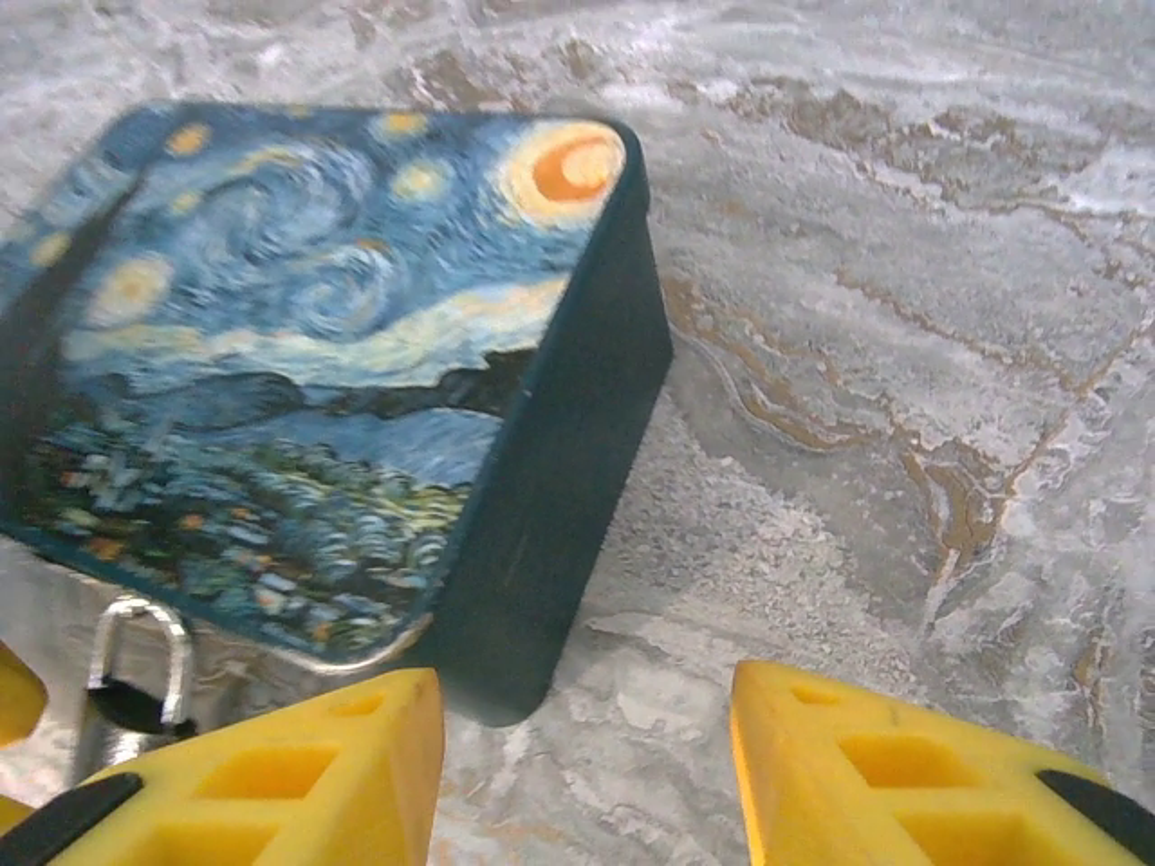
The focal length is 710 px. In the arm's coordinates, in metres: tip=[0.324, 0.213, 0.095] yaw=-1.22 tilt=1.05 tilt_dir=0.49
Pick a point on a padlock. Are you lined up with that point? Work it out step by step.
Padlock: pixel (127, 722)
Where the gripper would land if lowered straight down: (670, 775)
Offset right in the picture ≈ -0.125 m
Offset up in the picture ≈ 0.012 m
Picture right, in the arm's axes = (cos(yaw), sin(yaw)) = (cos(-1.22), sin(-1.22)) = (0.344, -0.939)
Picture up, in the arm's axes = (-sin(yaw), cos(yaw)) = (0.939, 0.344)
Move = offset right × picture right + offset up × picture up = -0.125 × (0.344, -0.939) + 0.012 × (0.939, 0.344) = (-0.032, 0.122) m
Target = tip + move = (0.324, 0.213) + (-0.032, 0.122) = (0.292, 0.335) m
Distance to move = √((-0.032)² + 0.122²) = 0.126 m
Lined up (within 0.02 m)? 0.126 ≥ 0.02, so no
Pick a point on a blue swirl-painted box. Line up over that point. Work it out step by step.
Blue swirl-painted box: pixel (354, 379)
Where the gripper would land if lowered straight down: (670, 775)
Offset right in the picture ≈ -0.046 m
Offset up in the picture ≈ 0.063 m
Picture right, in the arm's axes = (cos(yaw), sin(yaw)) = (cos(-1.22), sin(-1.22)) = (0.344, -0.939)
Picture up, in the arm's axes = (-sin(yaw), cos(yaw)) = (0.939, 0.344)
Move = offset right × picture right + offset up × picture up = -0.046 × (0.344, -0.939) + 0.063 × (0.939, 0.344) = (0.043, 0.065) m
Target = tip + move = (0.324, 0.213) + (0.043, 0.065) = (0.367, 0.278) m
Distance to move = √(0.043² + 0.065²) = 0.078 m
Lined up before the move (within 0.02 m)? 0.078 ≥ 0.02, so no
